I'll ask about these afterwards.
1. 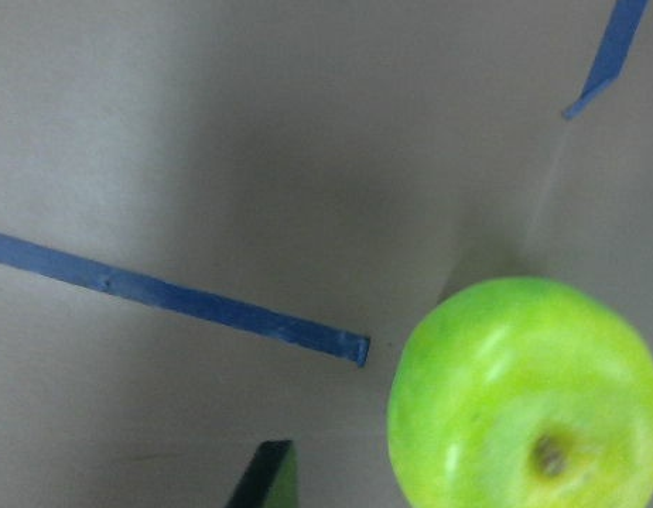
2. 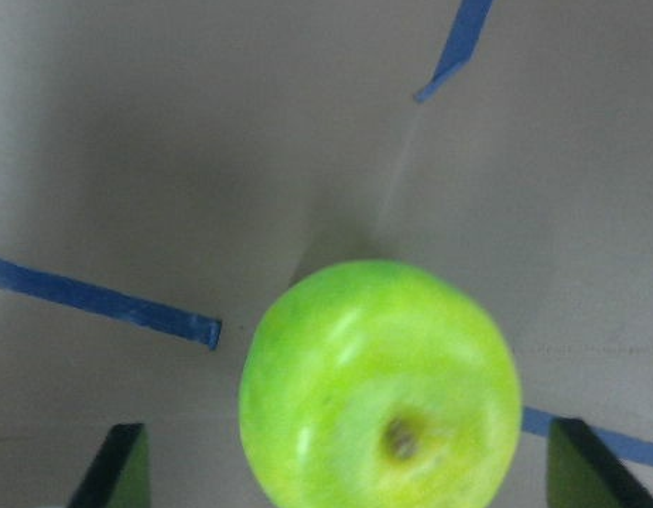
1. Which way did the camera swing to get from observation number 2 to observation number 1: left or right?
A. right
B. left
B. left
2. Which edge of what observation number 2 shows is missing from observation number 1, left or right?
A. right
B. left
A. right
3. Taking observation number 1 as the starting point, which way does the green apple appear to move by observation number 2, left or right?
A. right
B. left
B. left
